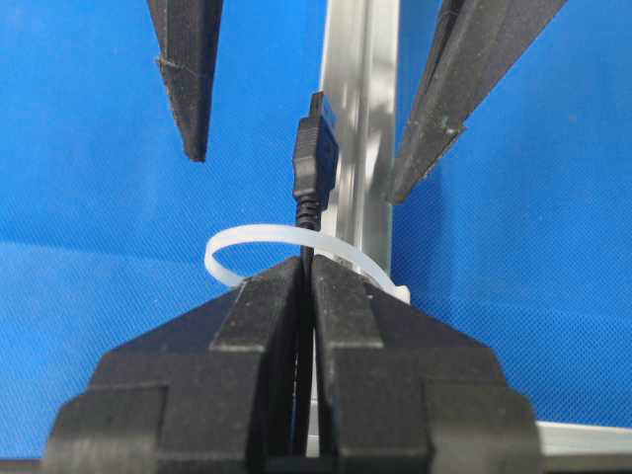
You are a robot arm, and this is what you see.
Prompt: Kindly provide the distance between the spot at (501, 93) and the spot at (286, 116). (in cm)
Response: approx 9.3 cm

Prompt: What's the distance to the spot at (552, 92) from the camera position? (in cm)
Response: I'd say 27.7 cm.

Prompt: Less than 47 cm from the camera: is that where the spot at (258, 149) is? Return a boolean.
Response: true

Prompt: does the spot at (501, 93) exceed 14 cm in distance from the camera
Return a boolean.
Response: true

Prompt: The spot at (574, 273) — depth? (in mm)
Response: It's roughly 241 mm from the lens.

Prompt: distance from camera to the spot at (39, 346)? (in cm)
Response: Its depth is about 22.5 cm.

